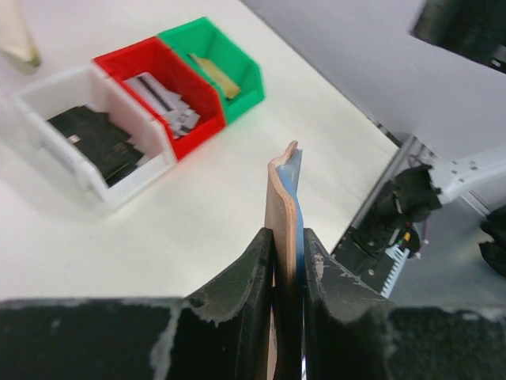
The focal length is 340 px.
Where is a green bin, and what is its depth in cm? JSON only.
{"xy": [195, 37], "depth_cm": 62.6}
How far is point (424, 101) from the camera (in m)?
0.828
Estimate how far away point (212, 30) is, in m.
0.634
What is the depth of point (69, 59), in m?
0.554
